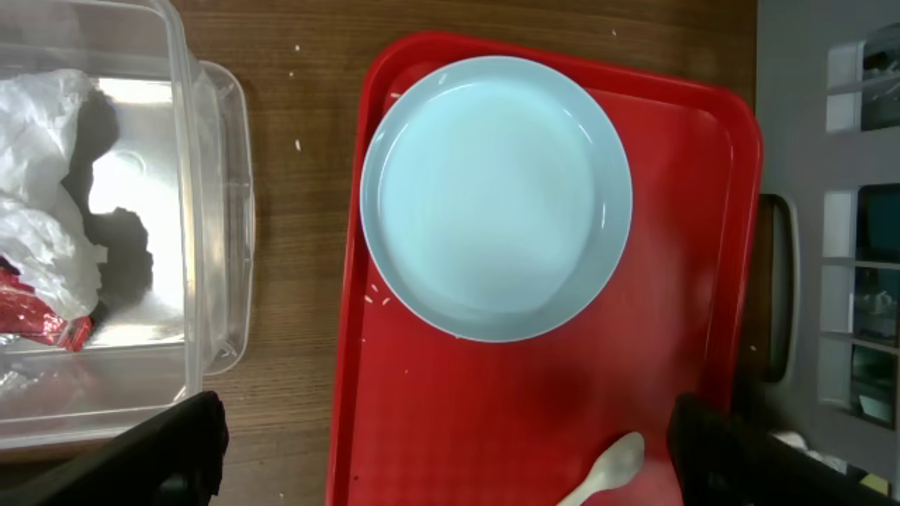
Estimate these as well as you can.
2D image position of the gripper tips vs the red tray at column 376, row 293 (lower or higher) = Lower.
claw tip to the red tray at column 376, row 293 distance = 216 millimetres.
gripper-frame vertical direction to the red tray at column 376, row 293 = Down.
